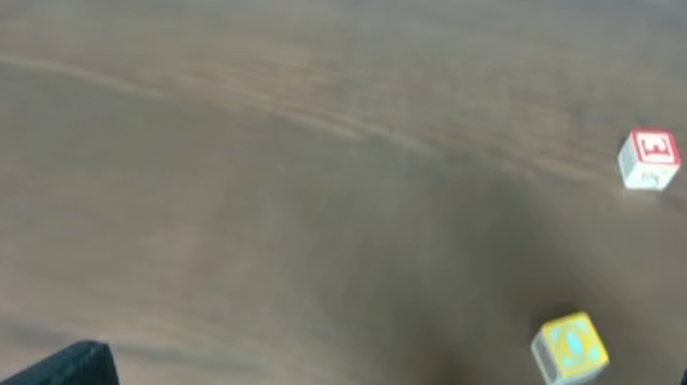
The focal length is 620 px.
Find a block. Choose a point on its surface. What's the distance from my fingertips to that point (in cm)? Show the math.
Where the fingertips would meet: pixel (386, 377), depth ≈ 9.5 cm
Block: pixel (567, 346), depth ≈ 34.5 cm
Ahead = object depth - fingertip depth = 34.5 - 9.5 = 25.0 cm
Right of the fingertips ≈ 9.9 cm
Down from the fingertips ≈ 7.1 cm
Distance = sqrt(ahead^2 + right^2 + down^2) = sqrt(25.0^2 + 9.9^2 + 7.1^2) = 27.8 cm
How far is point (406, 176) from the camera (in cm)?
44.5
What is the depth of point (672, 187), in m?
0.45
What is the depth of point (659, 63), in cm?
52.3
